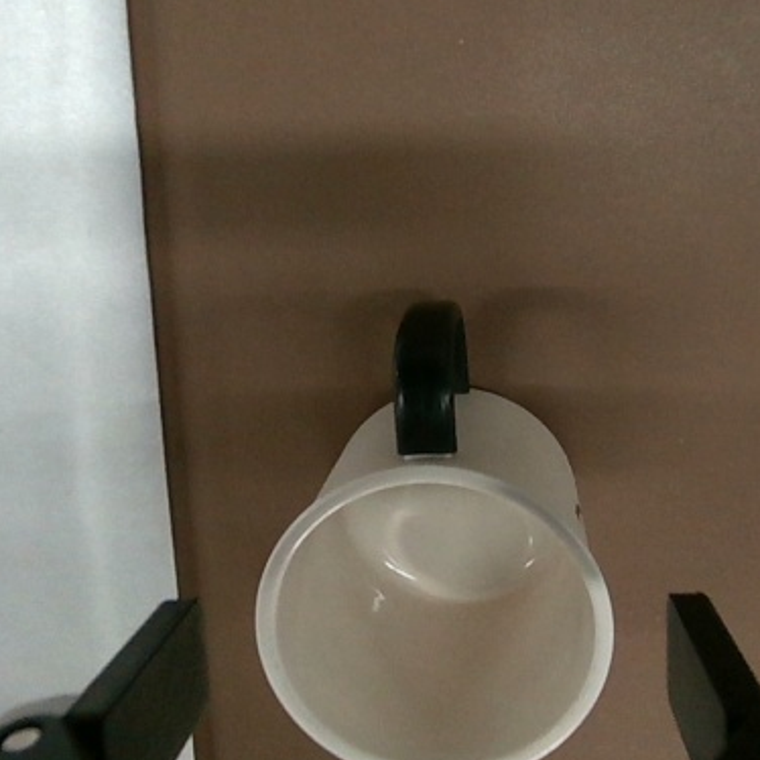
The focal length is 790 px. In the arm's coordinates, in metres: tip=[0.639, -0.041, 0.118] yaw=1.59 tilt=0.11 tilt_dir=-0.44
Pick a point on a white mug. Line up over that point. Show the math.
White mug: pixel (433, 608)
Spot straight below the gripper: (472, 418)
Error right in the image ≈ -0.015 m
Error up in the image ≈ -0.072 m
Image right, in the arm's axes = (cos(yaw), sin(yaw)) = (cos(1.59), sin(1.59)) = (-0.019, 1.000)
Image up, in the arm's axes = (-sin(yaw), cos(yaw)) = (-1.000, -0.019)
Move = error right · image right + error up · image up = -0.015 · (-0.019, 1.000) + (-0.072) · (-1.000, -0.019) = (0.072, -0.014) m
Goal = tip + move = (0.639, -0.041) + (0.072, -0.014) = (0.711, -0.055) m
Distance to move = √(0.072² + (-0.014)²) = 0.073 m
Lined up before the move (within 0.02 m)? 0.073 ≥ 0.02, so no
